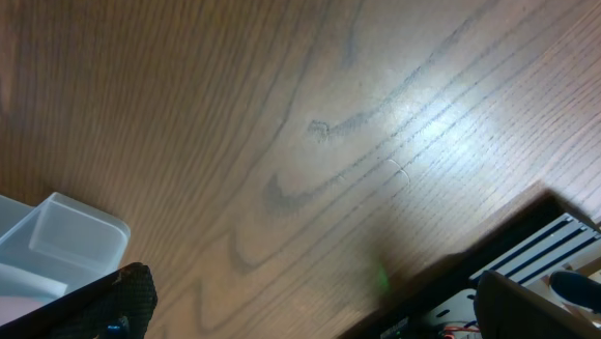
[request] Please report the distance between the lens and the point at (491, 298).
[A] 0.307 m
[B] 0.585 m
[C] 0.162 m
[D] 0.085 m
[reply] [D] 0.085 m
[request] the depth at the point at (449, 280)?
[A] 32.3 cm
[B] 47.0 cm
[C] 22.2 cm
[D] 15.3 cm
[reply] [A] 32.3 cm
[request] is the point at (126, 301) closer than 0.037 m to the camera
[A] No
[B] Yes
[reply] [A] No
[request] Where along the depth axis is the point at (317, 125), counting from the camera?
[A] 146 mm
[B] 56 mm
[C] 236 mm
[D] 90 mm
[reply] [C] 236 mm
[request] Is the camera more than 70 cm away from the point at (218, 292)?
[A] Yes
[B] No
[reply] [B] No
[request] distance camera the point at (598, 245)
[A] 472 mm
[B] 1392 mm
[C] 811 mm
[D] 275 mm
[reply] [D] 275 mm
